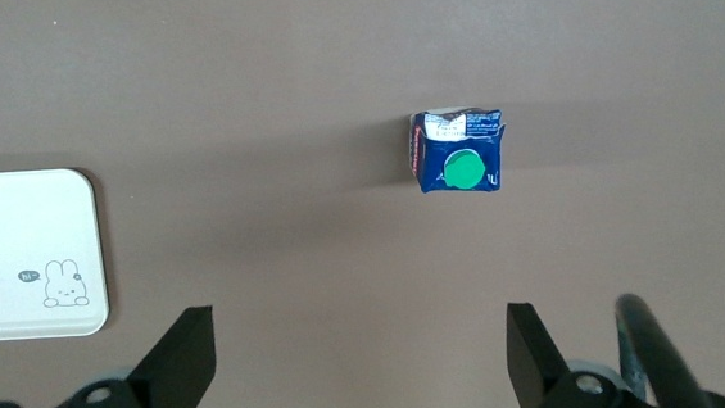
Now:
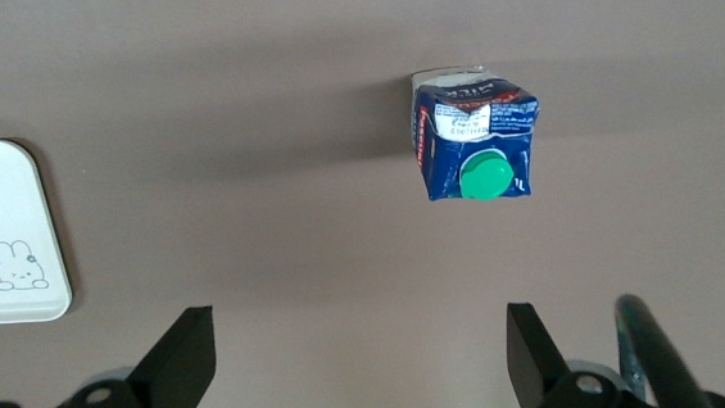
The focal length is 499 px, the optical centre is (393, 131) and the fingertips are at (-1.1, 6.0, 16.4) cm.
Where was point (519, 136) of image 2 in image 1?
[487, 138]
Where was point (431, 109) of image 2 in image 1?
[422, 121]
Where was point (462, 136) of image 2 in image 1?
[445, 137]
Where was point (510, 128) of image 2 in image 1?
[480, 132]
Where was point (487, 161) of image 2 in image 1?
[465, 156]
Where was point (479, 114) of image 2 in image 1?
[457, 121]
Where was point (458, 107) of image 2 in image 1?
[442, 116]
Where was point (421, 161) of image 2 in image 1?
[416, 167]
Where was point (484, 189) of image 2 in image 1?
[463, 179]
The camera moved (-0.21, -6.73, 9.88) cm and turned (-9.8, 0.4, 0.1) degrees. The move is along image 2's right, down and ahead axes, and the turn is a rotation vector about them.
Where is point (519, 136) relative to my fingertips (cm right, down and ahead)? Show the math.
In image 1: (487, 138)
Lens distortion: small
With the camera's turn undone = (487, 138) rotated by (9.8, -0.4, -0.1) degrees = (484, 52)
Parallax in y = 52 − 136 = -84 px
Pixels from centre = 52 − 131 = -79 px
Depth = (focal length × move down − pixels from centre × move ahead) / parallax = (499 × (-6.73) − (-79) × 9.88) / (-84) = (-3358.27 − (-780.52)) / (-84) = -2577.75 / (-84) = 30.7 cm
Right of the camera = (x − centre x) × depth / focal length = (519 − 393) × 30.7 / 499 = 7.8 cm
Down from the camera = (y − centre y) × depth / focal length = (136 − 131) × 30.7 / 499 = 0.3 cm
Offset = (right, down, depth) − fingertips = (7.8, 0.3, 30.7) − (-1.1, 6.0, 16.4) = (8.9, -5.7, 14.3) cm
Between the fingers? no
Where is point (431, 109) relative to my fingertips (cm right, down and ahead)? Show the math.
In image 1: (422, 121)
Lens distortion: small
With the camera's turn undone = (422, 121) rotated by (9.8, -0.4, -0.1) degrees = (419, 34)
Parallax in y = 34 − 109 = -75 px
Pixels from centre = 34 − 131 = -97 px
Depth = (focal length × move down − pixels from centre × move ahead) / parallax = (499 × (-6.73) − (-97) × 9.88) / (-75) = (-3358.27 − (-958.36)) / (-75) = -2399.91 / (-75) = 32.0 cm
Right of the camera = (x − centre x) × depth / focal length = (431 − 393) × 32.0 / 499 = 2.4 cm
Down from the camera = (y − centre y) × depth / focal length = (109 − 131) × 32.0 / 499 = -1.4 cm
Offset = (right, down, depth) − fingertips = (2.4, -1.4, 32.0) − (-1.1, 6.0, 16.4) = (3.5, -7.4, 15.6) cm
Between the fingers? no
